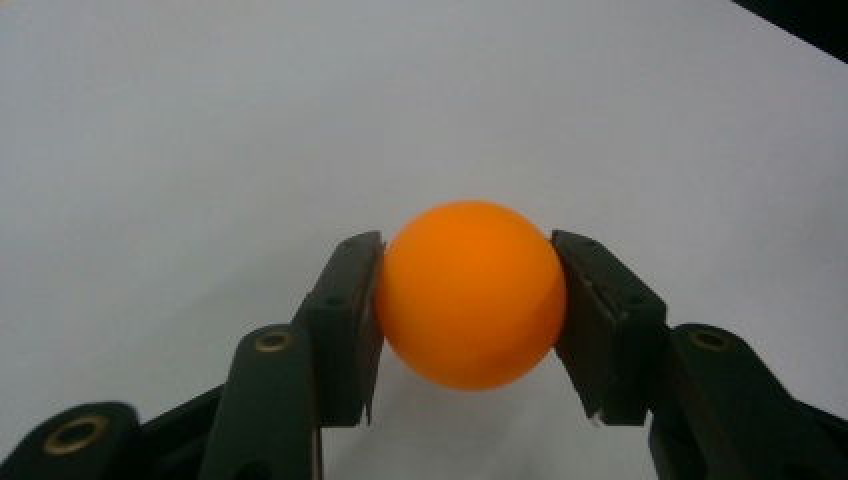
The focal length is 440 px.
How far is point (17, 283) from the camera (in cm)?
13.3
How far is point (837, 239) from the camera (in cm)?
20.0
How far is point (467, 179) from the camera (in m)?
0.183
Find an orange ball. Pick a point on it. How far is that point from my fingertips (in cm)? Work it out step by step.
Where the fingertips would meet: at (461, 269), depth ≈ 11.4 cm
Orange ball: at (473, 279), depth ≈ 6.8 cm
Ahead = object depth − fingertip depth = 6.8 − 11.4 = -4.6 cm
Right of the fingertips ≈ -0.2 cm
Down from the fingertips ≈ -0.1 cm
Distance = √(ahead² + right² + down²) = √((-4.6)² + (-0.2)² + (-0.1)²) = 4.6 cm
